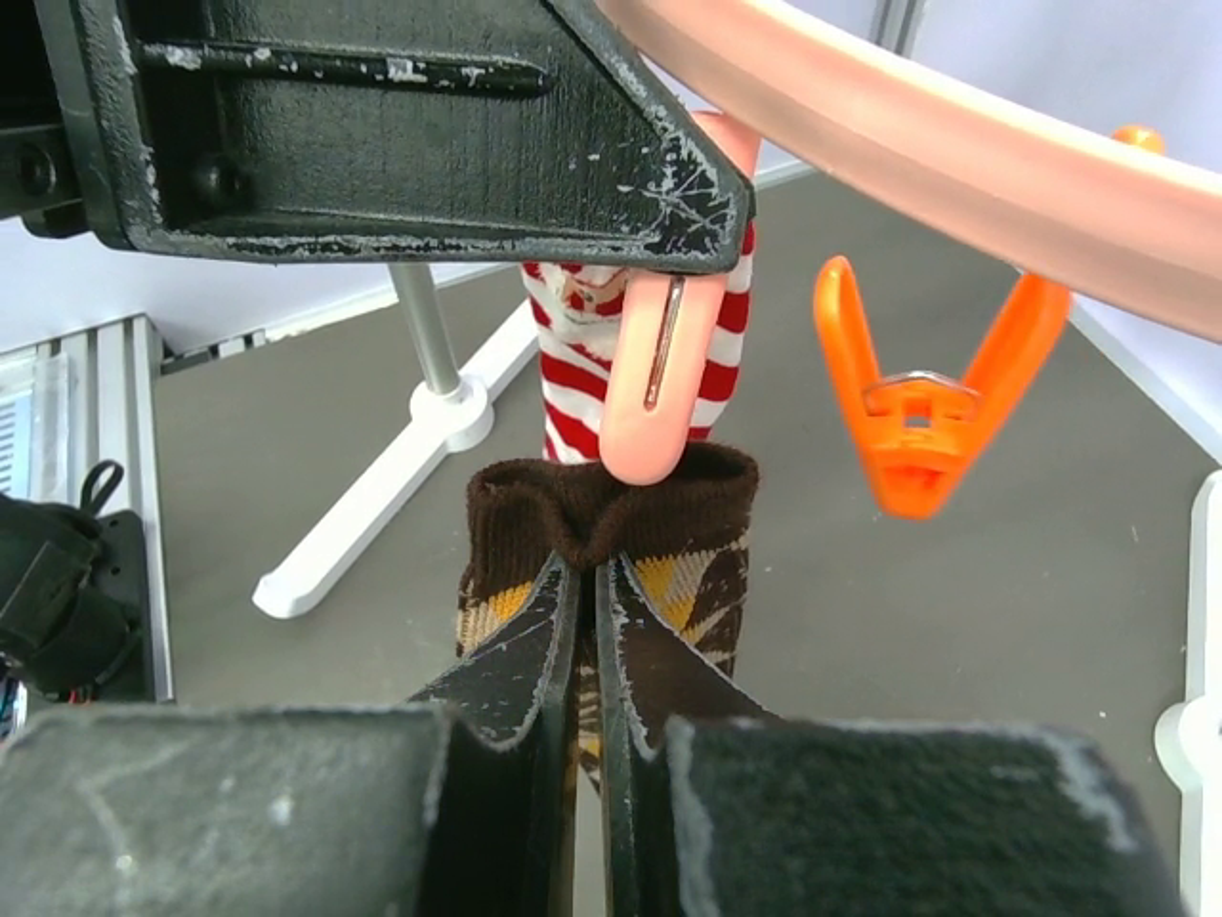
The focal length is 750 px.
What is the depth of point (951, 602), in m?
0.471
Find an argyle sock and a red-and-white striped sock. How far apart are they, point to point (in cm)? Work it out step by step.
Argyle sock: pixel (531, 507), depth ≈ 14.1 cm
Red-and-white striped sock: pixel (575, 297), depth ≈ 13.9 cm
Difference in the image plane ≈ 4.0 cm
Depth difference = 14.1 − 13.9 = 0.2 cm
Distance = √(difference in the image plane² + depth difference²) = √(4.0² + 0.2²) = 4.0 cm
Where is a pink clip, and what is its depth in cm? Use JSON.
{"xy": [669, 325], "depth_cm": 11.7}
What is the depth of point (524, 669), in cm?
8.7
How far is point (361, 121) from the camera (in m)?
0.100
